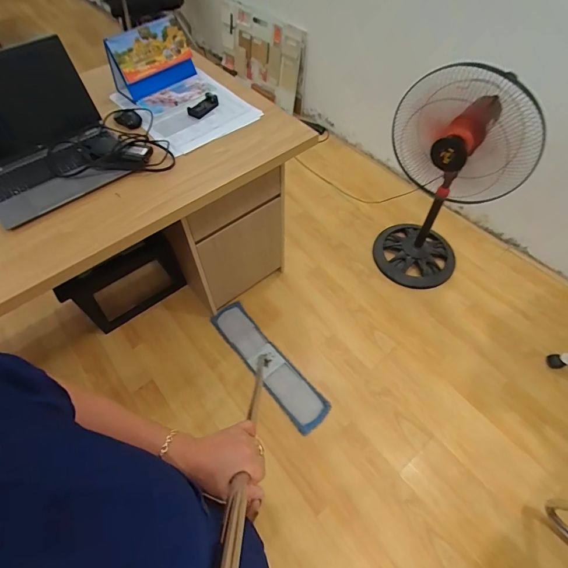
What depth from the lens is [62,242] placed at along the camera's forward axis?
0.786 metres

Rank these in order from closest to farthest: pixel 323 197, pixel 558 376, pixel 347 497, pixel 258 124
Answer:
1. pixel 258 124
2. pixel 347 497
3. pixel 558 376
4. pixel 323 197

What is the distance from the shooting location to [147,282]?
1.589 meters

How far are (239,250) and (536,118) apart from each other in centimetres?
101.6

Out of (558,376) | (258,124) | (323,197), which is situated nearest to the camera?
(258,124)

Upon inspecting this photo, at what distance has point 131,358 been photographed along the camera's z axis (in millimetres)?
1427

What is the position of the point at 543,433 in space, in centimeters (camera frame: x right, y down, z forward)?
(90.1, 52.0, 121.0)

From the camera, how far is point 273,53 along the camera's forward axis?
232.3 centimetres

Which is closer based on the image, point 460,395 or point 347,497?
point 347,497

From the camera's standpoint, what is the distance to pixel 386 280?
1.614 meters

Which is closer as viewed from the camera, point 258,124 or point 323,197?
point 258,124

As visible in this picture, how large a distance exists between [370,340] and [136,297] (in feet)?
3.497

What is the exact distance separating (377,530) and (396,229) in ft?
4.078

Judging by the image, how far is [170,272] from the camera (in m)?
1.549

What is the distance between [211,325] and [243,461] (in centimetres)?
108.2

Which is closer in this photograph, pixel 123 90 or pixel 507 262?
pixel 123 90

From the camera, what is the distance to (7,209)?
83.1cm

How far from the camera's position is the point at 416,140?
1.156 m

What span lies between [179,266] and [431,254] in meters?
1.139

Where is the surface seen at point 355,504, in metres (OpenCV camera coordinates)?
(0.235, 0.725, 1.147)

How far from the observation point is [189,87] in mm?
1118

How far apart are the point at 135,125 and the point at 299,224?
0.884 meters

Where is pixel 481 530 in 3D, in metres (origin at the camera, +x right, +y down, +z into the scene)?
(0.617, 0.770, 1.086)
